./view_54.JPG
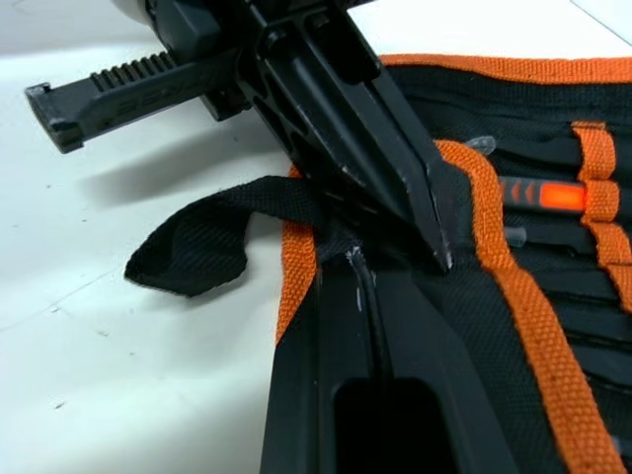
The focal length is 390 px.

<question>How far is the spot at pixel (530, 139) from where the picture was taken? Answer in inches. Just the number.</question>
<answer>5.1</answer>
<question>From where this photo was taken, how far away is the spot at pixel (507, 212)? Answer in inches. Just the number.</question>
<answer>4.5</answer>
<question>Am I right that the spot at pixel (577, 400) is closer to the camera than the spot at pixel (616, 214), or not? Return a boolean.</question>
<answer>True</answer>
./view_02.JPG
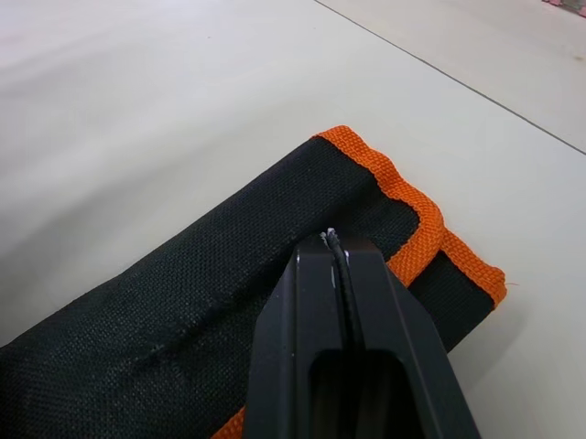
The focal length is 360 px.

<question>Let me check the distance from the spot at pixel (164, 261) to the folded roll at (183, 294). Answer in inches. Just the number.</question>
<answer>0.5</answer>
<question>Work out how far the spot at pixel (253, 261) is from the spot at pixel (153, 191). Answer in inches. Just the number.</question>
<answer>2.4</answer>
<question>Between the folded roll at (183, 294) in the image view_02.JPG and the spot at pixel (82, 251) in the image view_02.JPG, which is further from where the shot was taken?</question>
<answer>spot at pixel (82, 251) in the image view_02.JPG</answer>
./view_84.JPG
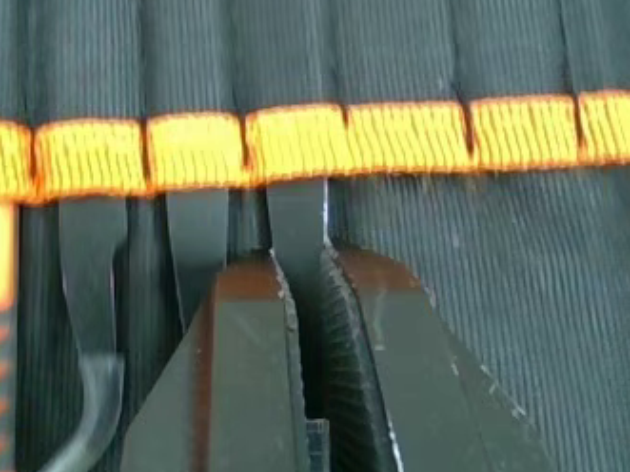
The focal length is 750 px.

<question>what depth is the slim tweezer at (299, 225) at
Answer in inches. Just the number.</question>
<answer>3.9</answer>
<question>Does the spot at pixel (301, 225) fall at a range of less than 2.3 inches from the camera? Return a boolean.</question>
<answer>False</answer>
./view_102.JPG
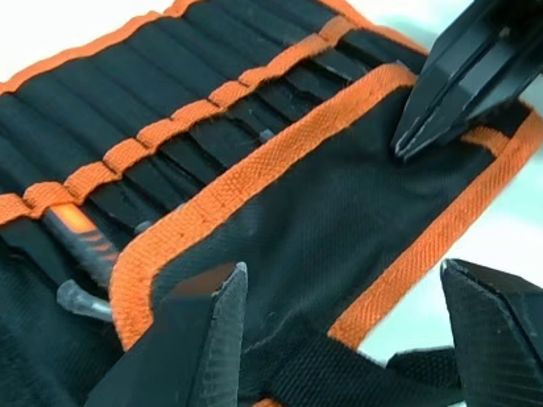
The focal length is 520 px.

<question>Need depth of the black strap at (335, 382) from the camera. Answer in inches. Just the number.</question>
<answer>5.3</answer>
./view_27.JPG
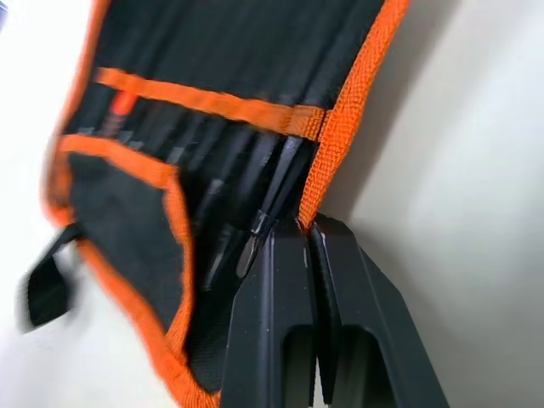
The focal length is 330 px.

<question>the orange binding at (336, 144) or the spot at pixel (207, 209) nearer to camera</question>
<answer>orange binding at (336, 144)</answer>
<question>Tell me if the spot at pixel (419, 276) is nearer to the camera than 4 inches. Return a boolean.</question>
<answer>True</answer>
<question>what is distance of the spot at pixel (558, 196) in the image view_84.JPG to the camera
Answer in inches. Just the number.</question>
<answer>4.3</answer>
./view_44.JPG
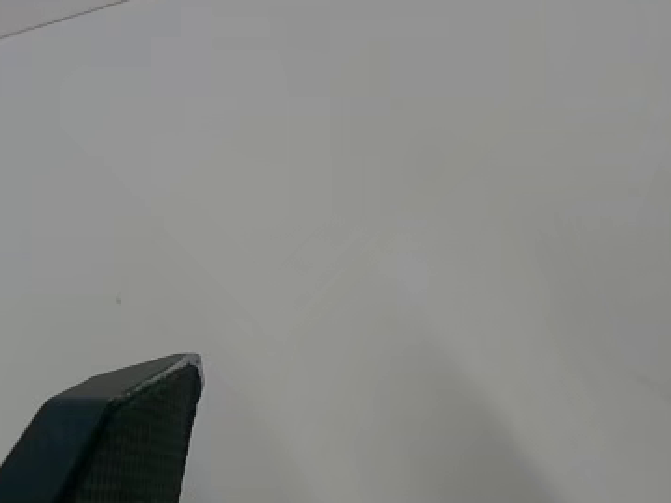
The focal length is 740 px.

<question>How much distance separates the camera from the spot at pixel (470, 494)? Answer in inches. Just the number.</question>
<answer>5.3</answer>
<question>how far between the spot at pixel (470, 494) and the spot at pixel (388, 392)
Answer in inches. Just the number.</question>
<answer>1.1</answer>
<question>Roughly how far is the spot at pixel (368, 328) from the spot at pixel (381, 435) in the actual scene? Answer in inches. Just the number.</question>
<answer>1.1</answer>
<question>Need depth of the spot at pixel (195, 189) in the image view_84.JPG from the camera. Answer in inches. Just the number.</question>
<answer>3.8</answer>
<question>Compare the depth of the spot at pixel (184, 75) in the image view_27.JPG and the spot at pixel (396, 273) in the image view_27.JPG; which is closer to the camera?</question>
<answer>spot at pixel (396, 273) in the image view_27.JPG</answer>
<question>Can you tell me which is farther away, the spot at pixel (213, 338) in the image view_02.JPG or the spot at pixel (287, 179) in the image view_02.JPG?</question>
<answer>spot at pixel (287, 179) in the image view_02.JPG</answer>
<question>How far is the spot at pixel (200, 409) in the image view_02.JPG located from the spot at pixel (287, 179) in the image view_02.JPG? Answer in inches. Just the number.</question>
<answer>2.7</answer>
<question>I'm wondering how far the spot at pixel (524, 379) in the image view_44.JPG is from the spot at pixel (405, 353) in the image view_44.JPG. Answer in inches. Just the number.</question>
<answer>1.0</answer>
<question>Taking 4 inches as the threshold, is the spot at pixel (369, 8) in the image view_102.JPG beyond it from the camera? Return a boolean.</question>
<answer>True</answer>
